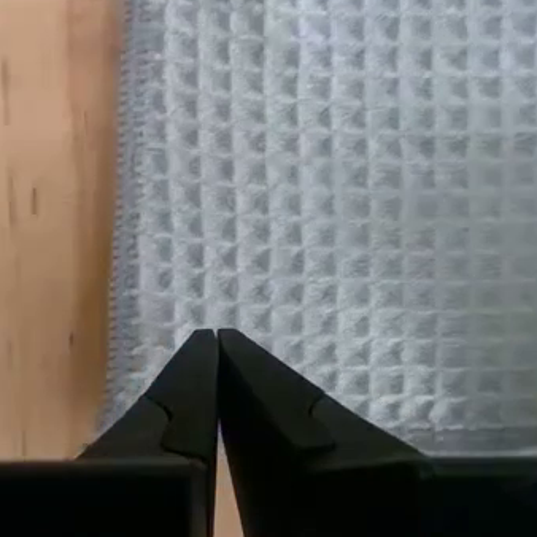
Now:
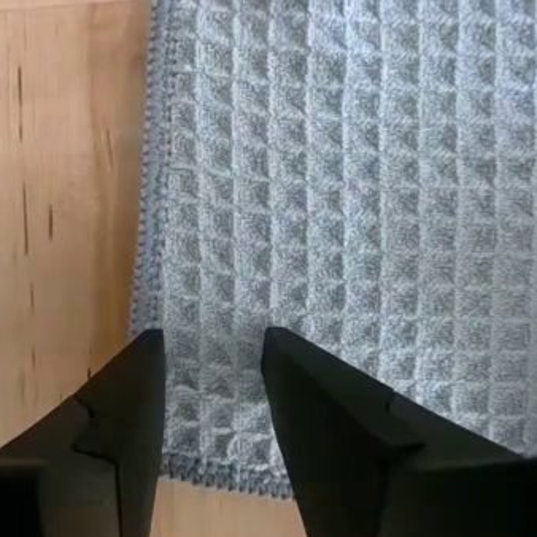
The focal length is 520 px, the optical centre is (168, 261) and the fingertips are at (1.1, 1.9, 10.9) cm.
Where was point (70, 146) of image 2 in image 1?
[52, 128]
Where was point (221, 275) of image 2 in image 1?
[192, 243]
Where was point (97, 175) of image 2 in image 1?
[77, 155]
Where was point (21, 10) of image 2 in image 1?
[6, 6]
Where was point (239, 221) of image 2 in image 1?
[206, 194]
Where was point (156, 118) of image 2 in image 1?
[130, 102]
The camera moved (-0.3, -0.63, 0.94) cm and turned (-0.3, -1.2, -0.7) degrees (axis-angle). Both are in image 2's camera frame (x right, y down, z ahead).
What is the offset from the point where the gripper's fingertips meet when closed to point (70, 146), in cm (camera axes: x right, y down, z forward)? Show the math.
Match in image 1: (52, 128)
Lens distortion: small
With the camera's turn undone = (52, 128) rotated by (0.3, 1.2, 0.7) degrees = (65, 124)
Disparity in y = 124 - 146 = -22 px
Pixels from centre = 124 - 261 = -137 px
Depth = (focal length * move down - pixels from centre * move ahead) / disparity = (520 * (-0.63) - (-137) * 0.94) / (-22) = (-327.6 - (-128.78)) / (-22) = -198.82 / (-22) = 9.0 cm
Right of the camera = (x - centre x) * depth / focal length = (70 - 168) * 9.0 / 520 = -1.7 cm
Down from the camera = (y - centre y) * depth / focal length = (146 - 261) * 9.0 / 520 = -2.0 cm
From the fingertips = (right, down, depth) - fingertips = (-1.7, -2.0, 9.0) - (1.1, 1.9, 10.9) = (-2.8, -3.9, -1.9) cm
Between the fingers? no
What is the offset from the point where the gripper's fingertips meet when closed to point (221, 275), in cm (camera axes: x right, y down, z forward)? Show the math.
Match in image 1: (192, 243)
Lens distortion: small
With the camera's turn undone = (192, 243) rotated by (0.3, 1.2, 0.7) degrees = (203, 241)
Disparity in y = 241 - 275 = -34 px
Pixels from centre = 241 - 261 = -20 px
Depth = (focal length * move down - pixels from centre * move ahead) / disparity = (520 * (-0.63) - (-20) * 0.94) / (-34) = (-327.6 - (-18.8)) / (-34) = -308.8 / (-34) = 9.1 cm
Right of the camera = (x - centre x) * depth / focal length = (221 - 168) * 9.1 / 520 = 0.9 cm
Down from the camera = (y - centre y) * depth / focal length = (275 - 261) * 9.1 / 520 = 0.2 cm
From the fingertips = (right, down, depth) - fingertips = (0.9, 0.2, 9.1) - (1.1, 1.9, 10.9) = (-0.2, -1.7, -1.8) cm
Between the fingers? no
